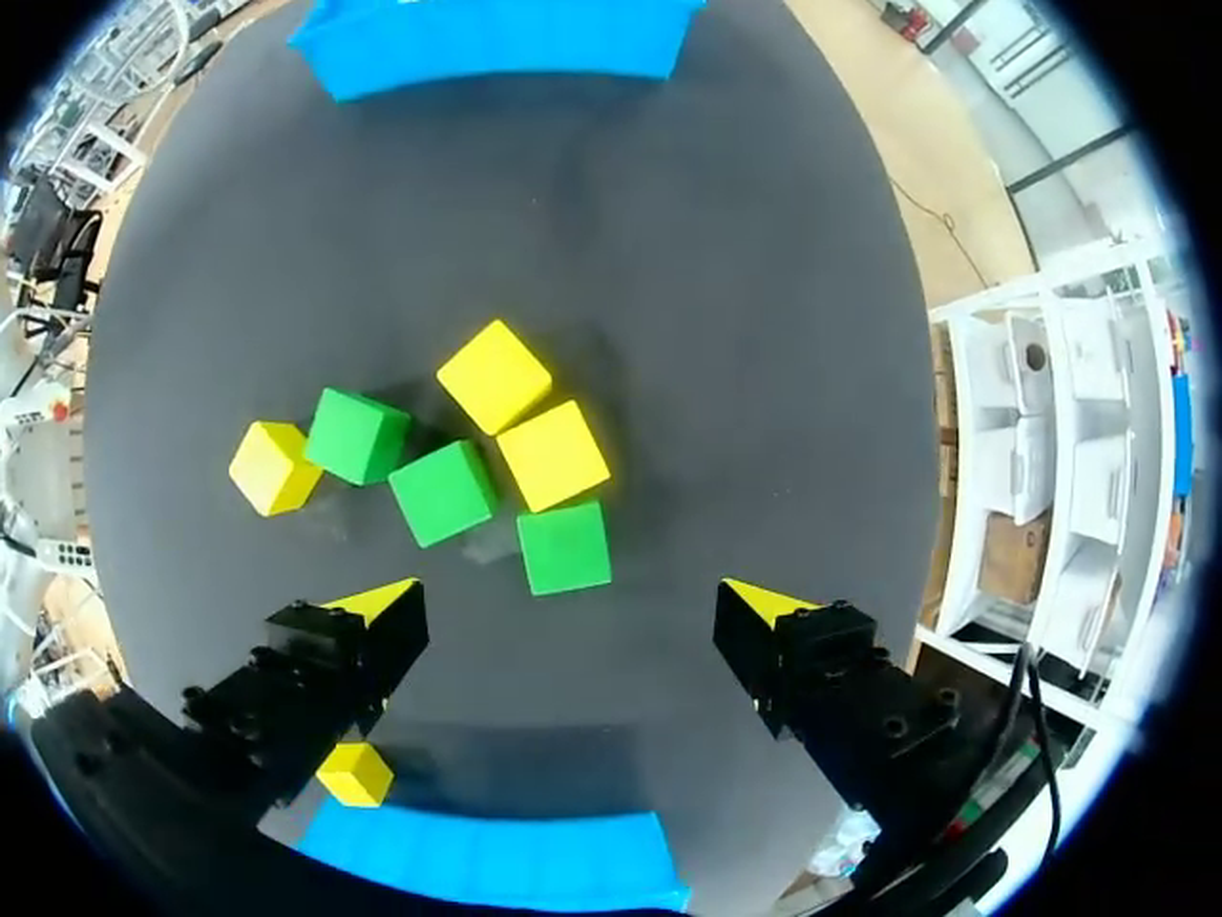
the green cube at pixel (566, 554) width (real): 2.8 cm.
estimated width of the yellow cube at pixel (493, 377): 2.9 cm.
